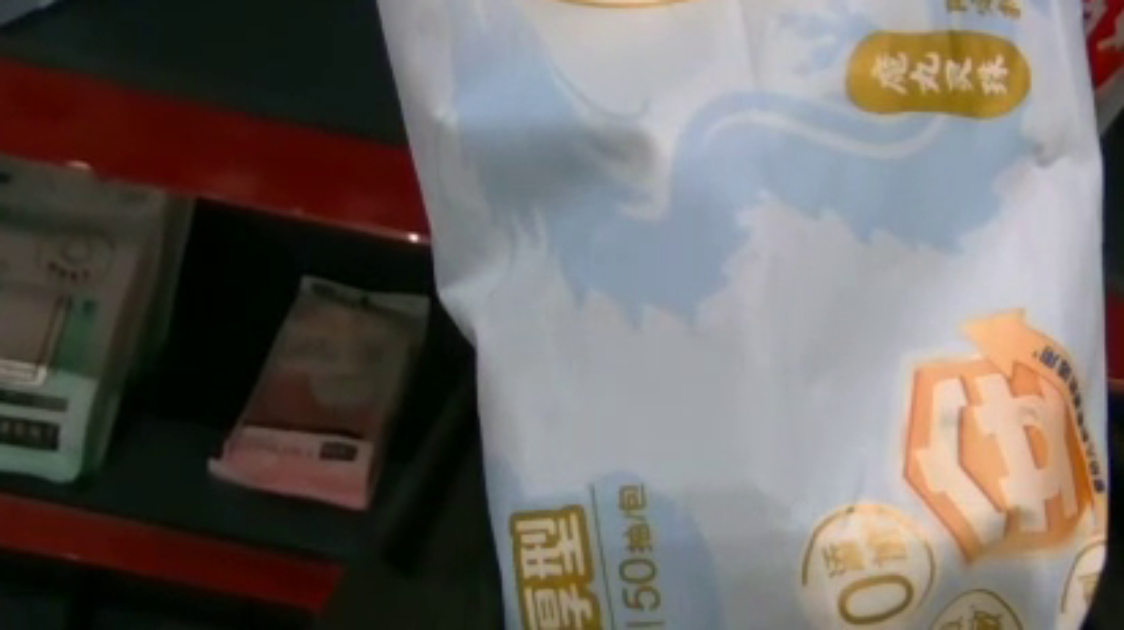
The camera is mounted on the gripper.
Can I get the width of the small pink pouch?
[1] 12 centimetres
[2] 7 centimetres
1
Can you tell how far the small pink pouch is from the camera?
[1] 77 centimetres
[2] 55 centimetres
1
